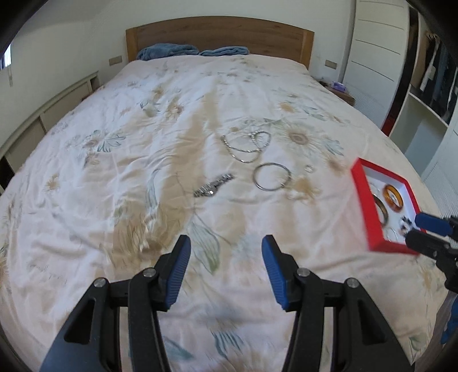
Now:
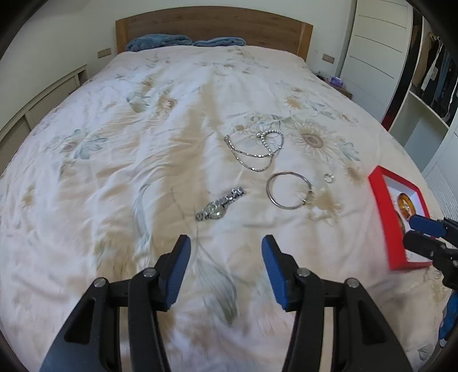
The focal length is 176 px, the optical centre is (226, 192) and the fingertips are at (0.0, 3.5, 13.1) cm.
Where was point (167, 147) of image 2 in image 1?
[174, 143]
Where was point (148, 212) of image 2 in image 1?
[157, 187]
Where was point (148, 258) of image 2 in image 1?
[155, 219]
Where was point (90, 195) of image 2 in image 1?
[112, 177]
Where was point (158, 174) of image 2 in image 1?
[166, 162]
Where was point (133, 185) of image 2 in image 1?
[147, 170]
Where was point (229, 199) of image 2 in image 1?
[220, 182]
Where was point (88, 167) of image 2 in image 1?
[110, 158]
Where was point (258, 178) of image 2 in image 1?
[246, 167]
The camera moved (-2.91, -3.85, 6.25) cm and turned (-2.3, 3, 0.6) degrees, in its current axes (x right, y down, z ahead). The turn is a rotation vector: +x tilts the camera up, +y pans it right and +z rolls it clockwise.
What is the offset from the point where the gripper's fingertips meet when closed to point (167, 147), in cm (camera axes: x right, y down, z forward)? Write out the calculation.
In image 1: (174, 143)
Lens distortion: too large to triangulate
Depth by eye ~ 24.8 cm
Right of the camera ~ -8.9 cm
Down from the camera ~ -6.9 cm
Offset = (right, down, depth) - fingertips = (-8.9, -6.9, 24.8) - (0.0, 3.5, 13.1) = (-8.9, -10.4, 11.7) cm
Between the fingers? no
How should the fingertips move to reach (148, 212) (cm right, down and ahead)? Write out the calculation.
In image 1: (157, 187)
Lens distortion: small
Corrected for the turn = (157, 187) rotated by (2.3, -3, -0.6) degrees = (146, 181)
Shift in y = 181 - 212 = -31 px
Pixels from centre = 181 - 192 = -11 px
Depth = (focal length * move down - pixels from centre * move ahead) / shift = (176 * (-3.85) - (-11) * 6.25) / (-31) = (-677.6 - (-68.75)) / (-31) = -608.85 / (-31) = 19.6 cm
Right of the camera ~ -9.4 cm
Down from the camera ~ 2.3 cm
Offset = (right, down, depth) - fingertips = (-9.4, 2.3, 19.6) - (0.0, 3.5, 13.1) = (-9.4, -1.2, 6.5) cm
Between the fingers? no
